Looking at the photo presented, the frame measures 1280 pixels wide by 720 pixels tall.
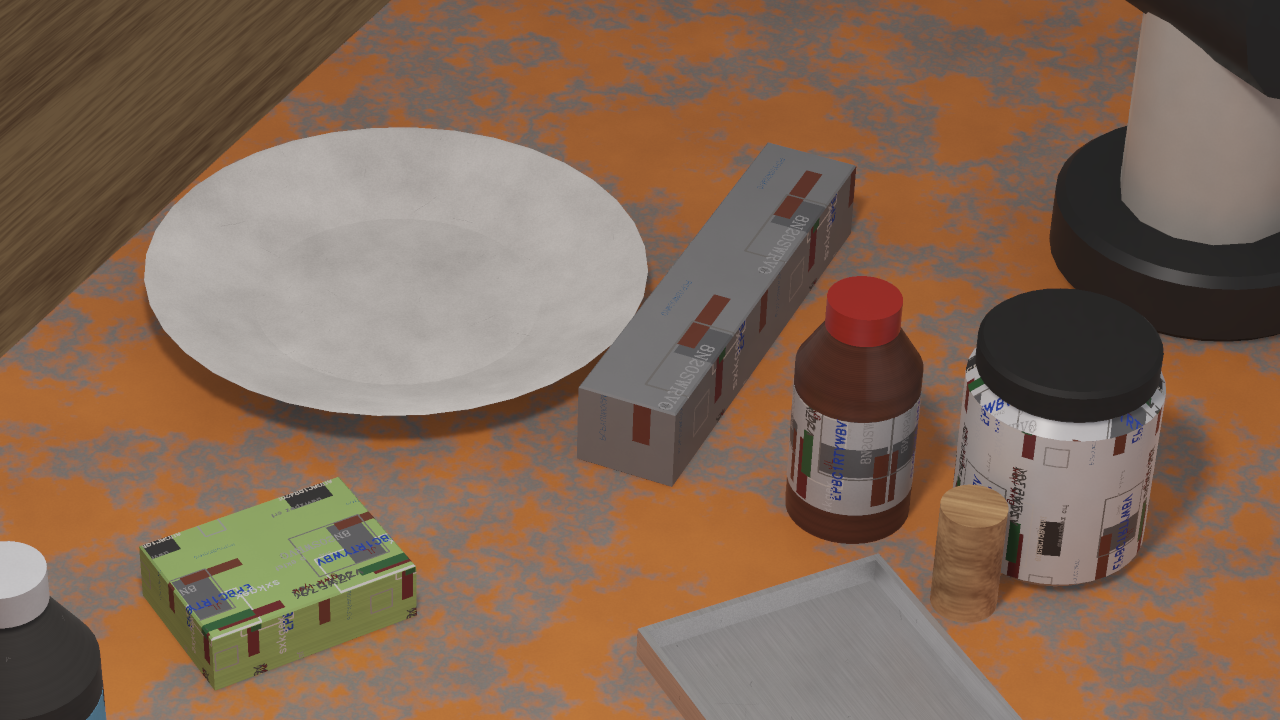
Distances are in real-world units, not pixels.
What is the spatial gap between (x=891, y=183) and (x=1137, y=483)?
0.974ft

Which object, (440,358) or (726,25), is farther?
(726,25)

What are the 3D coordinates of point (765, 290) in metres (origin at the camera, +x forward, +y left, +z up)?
(1.430, -0.054, 0.030)

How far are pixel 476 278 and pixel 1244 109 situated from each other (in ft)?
1.131

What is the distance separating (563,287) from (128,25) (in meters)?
2.059

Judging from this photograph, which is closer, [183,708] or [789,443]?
[183,708]

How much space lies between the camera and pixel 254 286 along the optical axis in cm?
147.8

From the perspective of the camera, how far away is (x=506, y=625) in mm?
1308

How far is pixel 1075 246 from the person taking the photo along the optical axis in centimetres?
148.7

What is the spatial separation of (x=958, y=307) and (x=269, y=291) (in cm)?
30.7

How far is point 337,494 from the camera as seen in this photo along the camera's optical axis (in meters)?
1.327

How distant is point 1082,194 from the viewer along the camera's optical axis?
4.929 ft

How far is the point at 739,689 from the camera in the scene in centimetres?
127.7

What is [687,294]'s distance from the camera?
142.4 centimetres

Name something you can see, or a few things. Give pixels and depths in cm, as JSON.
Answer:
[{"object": "cylinder", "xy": [968, 553], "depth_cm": 129.6}, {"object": "box", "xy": [277, 582], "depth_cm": 128.3}]

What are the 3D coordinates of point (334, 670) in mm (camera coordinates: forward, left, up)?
(1284, 118, -119)

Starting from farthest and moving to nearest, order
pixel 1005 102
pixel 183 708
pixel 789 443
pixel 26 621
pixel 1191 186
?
pixel 1005 102 → pixel 1191 186 → pixel 789 443 → pixel 183 708 → pixel 26 621

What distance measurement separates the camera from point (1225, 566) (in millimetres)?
1350
